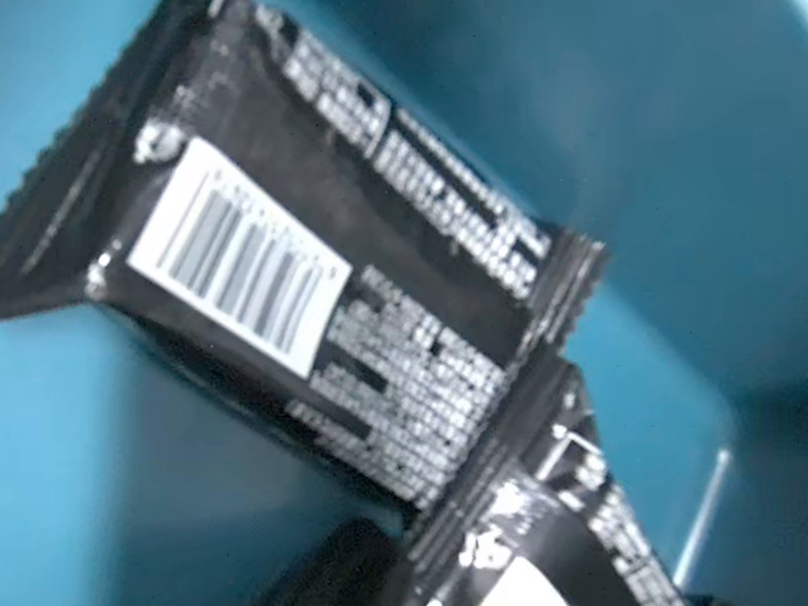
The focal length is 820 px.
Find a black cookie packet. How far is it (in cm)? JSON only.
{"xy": [239, 200], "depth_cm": 9.6}
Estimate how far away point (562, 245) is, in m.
0.13
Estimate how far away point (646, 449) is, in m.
0.16
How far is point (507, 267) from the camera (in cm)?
12.3
